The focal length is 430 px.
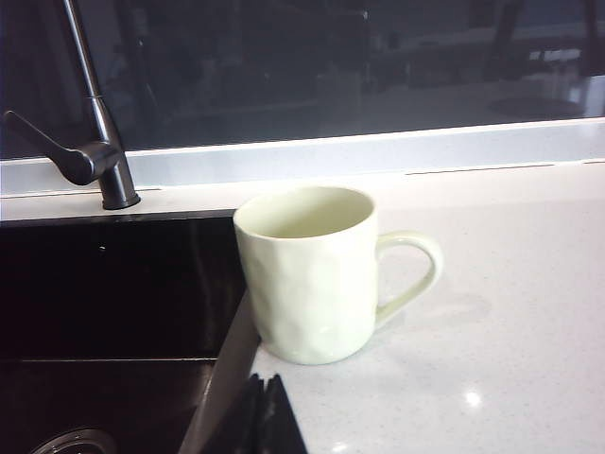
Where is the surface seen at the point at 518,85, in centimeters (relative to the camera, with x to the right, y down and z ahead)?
(27.3, -18.2, 56.0)

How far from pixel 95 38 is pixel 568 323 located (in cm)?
62.4

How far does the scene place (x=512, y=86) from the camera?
0.562 meters

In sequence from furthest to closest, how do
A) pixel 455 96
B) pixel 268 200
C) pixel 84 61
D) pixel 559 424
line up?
pixel 455 96, pixel 84 61, pixel 268 200, pixel 559 424

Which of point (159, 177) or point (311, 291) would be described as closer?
point (311, 291)

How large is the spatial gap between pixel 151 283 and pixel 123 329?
0.280 feet

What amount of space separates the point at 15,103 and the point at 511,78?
2.254ft

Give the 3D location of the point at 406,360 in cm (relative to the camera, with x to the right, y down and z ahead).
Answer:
(6.1, 8.4, 26.7)

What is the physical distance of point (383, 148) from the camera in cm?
58.7

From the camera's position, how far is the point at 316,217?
30.5 cm

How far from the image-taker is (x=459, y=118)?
0.583 m

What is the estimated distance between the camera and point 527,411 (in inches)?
8.88

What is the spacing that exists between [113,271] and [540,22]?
0.606 m

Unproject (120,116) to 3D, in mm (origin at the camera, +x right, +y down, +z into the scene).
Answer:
(-267, -155, 616)

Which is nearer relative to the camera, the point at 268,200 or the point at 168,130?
the point at 268,200

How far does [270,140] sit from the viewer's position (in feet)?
2.016

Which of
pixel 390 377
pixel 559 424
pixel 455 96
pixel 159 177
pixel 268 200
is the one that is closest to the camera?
pixel 559 424

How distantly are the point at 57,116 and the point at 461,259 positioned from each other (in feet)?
1.920

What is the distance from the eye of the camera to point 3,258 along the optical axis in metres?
0.534

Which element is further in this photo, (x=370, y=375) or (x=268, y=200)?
(x=268, y=200)

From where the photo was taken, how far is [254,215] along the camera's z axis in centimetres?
28.7

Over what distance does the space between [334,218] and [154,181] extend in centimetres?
42.0

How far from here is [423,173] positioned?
0.594 meters
